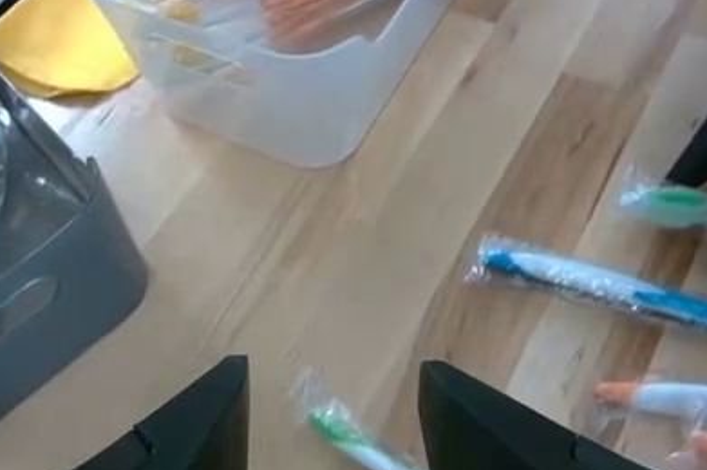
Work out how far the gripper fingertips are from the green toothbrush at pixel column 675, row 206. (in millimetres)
213
